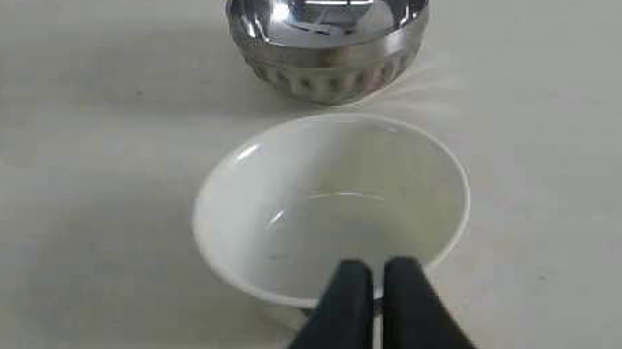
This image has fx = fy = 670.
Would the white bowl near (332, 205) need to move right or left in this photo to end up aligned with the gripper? Right
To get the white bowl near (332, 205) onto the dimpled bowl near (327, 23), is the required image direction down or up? Up
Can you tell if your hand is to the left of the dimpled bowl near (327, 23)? No
